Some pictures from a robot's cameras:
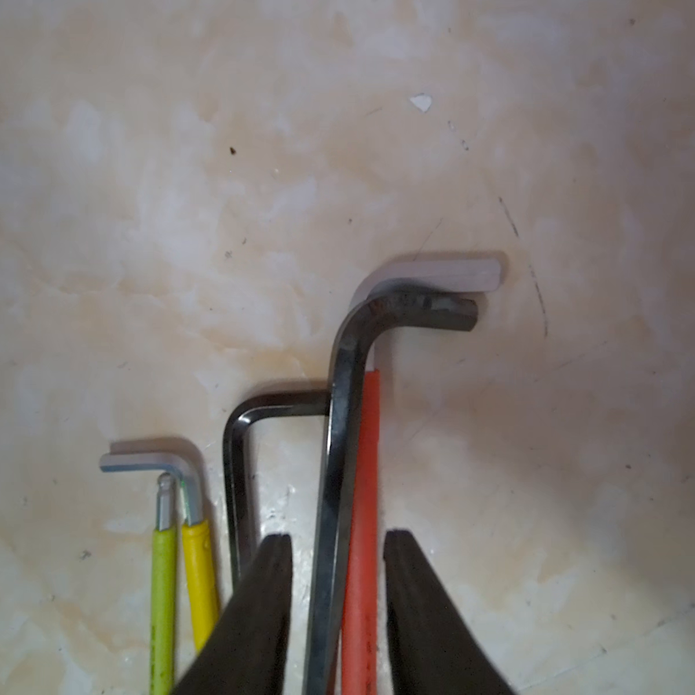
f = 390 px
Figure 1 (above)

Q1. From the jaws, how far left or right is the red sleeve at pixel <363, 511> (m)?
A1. 0.006 m to the right

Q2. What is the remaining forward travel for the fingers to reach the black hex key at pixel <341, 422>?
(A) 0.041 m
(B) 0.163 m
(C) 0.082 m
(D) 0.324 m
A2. A

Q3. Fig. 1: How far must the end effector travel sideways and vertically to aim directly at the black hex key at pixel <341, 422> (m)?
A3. 0.001 m to the left and 0.010 m up

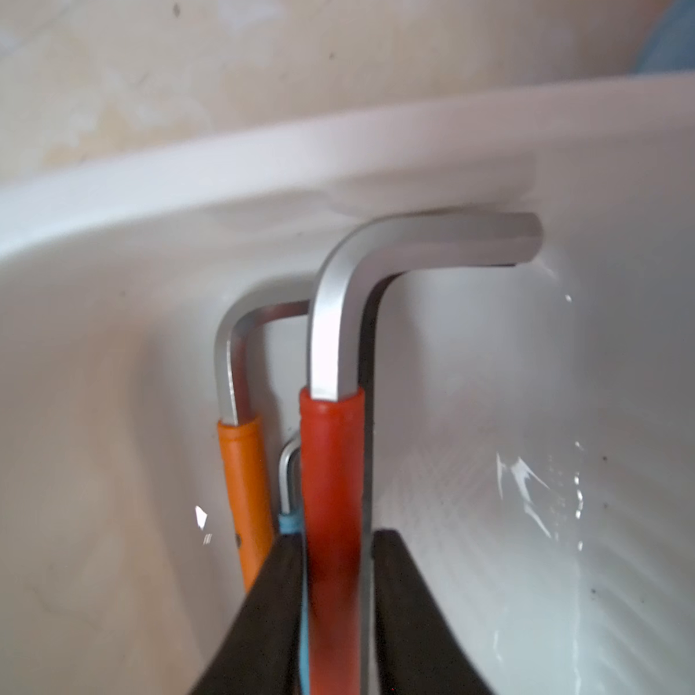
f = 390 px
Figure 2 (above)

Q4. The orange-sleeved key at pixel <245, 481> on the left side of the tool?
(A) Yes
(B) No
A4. A

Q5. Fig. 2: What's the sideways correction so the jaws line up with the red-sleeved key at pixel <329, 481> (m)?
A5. 0.005 m to the left

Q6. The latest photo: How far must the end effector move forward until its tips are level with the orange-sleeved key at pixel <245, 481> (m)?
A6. 0.010 m

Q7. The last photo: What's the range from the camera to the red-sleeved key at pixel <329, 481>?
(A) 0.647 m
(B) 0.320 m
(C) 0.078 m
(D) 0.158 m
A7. C

